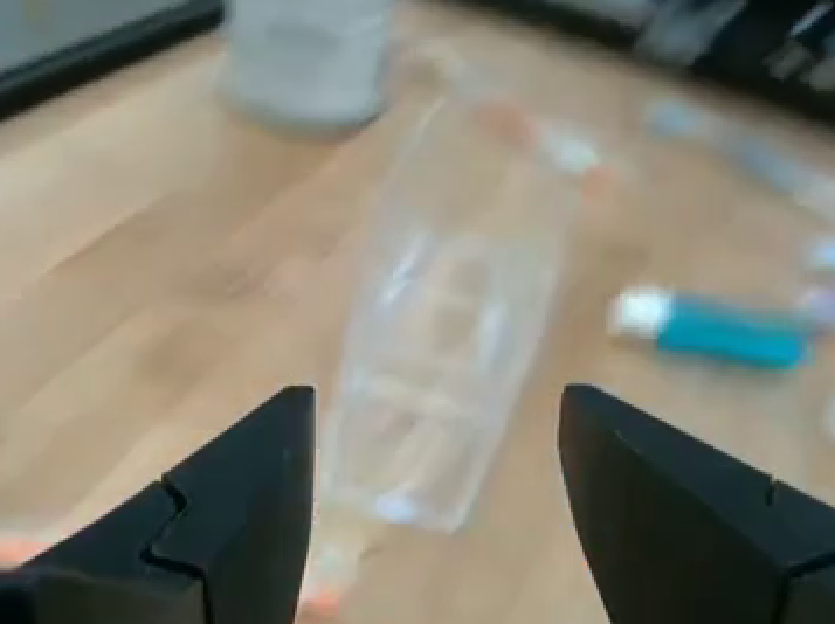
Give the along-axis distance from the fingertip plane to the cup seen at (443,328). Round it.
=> Something like 0.23 meters.
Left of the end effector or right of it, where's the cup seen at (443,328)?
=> Hmm, right.
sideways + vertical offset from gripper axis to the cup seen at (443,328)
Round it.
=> You'd move 0.03 meters to the right and 0.09 meters down.
